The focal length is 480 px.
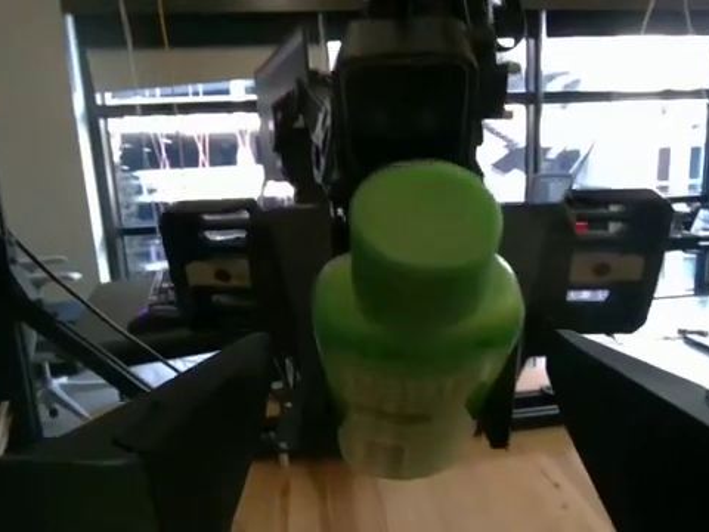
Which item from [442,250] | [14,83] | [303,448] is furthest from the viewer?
[14,83]

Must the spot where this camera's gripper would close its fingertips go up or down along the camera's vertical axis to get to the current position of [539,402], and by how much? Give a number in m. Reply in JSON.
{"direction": "down", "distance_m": 0.177}

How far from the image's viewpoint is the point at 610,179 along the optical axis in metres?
3.54

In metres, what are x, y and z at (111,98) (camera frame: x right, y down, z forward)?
(-1.582, -1.095, 3.151)

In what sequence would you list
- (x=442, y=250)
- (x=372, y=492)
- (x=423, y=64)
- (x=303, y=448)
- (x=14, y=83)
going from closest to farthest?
(x=442, y=250) → (x=423, y=64) → (x=372, y=492) → (x=303, y=448) → (x=14, y=83)

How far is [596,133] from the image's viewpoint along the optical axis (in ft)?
11.32

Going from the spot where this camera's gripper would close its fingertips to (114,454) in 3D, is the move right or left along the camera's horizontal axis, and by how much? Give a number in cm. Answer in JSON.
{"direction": "left", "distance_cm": 4.3}

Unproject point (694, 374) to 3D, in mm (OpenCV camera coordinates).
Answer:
(1912, 610, 2579)

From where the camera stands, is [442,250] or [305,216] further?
[305,216]

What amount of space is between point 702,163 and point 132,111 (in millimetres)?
4188

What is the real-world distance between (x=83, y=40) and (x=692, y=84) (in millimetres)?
4267

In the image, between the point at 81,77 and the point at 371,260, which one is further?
the point at 81,77

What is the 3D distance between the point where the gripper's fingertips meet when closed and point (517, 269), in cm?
7.0

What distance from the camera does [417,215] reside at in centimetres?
6.7

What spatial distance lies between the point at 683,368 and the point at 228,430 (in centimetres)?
327.9

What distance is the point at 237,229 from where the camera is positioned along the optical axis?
0.19 meters

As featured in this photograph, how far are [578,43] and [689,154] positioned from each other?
123.5cm

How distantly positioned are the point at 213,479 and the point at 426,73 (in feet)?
0.47

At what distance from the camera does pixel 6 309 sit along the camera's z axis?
0.54 meters

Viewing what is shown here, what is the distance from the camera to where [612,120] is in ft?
11.29

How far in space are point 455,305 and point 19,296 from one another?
60.6cm

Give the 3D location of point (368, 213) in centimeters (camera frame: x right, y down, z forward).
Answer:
(0.2, -0.8, 6.8)

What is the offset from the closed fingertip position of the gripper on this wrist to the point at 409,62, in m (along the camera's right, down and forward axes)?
(0.004, -0.089, 0.056)

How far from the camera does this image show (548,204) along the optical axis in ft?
0.52

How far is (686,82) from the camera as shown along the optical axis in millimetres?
3438

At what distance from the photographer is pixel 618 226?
17.4 cm

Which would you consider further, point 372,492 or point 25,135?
point 25,135
